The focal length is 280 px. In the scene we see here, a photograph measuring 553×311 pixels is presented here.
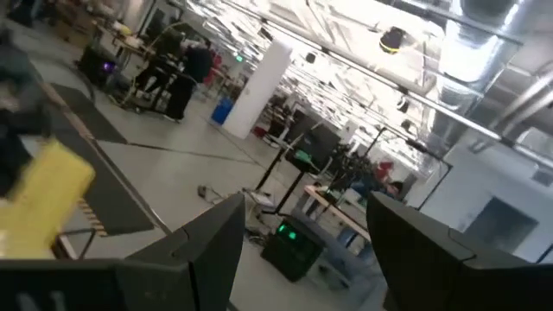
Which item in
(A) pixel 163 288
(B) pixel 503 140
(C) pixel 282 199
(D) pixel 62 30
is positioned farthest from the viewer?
(D) pixel 62 30

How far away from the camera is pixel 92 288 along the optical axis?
0.034m

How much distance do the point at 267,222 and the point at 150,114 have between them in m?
2.971

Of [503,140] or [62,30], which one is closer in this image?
[503,140]

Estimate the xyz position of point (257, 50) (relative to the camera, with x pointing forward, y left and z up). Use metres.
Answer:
(5.386, 0.458, 2.068)

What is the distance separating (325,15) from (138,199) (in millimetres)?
3262

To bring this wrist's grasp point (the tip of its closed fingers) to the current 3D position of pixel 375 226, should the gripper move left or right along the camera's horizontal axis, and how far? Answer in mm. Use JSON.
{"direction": "right", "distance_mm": 22}

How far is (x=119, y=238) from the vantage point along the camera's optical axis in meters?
2.041

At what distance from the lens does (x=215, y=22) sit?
205.05 inches

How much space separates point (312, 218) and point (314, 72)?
2.739m

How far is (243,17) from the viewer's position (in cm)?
517.0

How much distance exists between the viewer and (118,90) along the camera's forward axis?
460.5cm

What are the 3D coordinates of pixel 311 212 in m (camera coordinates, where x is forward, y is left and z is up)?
(3.193, -0.355, -0.635)

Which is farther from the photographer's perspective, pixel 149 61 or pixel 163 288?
pixel 149 61

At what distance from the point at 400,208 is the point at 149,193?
9.981 feet

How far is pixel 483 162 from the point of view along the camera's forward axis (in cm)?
337.5

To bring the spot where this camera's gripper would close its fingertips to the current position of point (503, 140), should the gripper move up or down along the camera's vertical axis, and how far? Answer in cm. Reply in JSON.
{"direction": "up", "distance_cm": 19.9}

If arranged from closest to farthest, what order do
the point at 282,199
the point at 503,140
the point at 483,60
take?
the point at 483,60, the point at 503,140, the point at 282,199

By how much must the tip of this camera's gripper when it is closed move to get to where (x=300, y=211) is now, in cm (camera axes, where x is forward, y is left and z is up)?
(304.8, -21.3, -60.0)

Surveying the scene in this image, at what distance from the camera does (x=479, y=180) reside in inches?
132.77

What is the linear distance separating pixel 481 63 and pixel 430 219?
9.969ft

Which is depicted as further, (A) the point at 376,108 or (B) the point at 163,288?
(A) the point at 376,108

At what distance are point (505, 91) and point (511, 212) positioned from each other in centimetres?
143.7

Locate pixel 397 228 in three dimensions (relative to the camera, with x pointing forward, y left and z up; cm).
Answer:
(8.1, -3.5, -2.1)

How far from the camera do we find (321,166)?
3353 mm

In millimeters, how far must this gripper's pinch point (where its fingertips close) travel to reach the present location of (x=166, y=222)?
2707

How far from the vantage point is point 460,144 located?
3493 millimetres
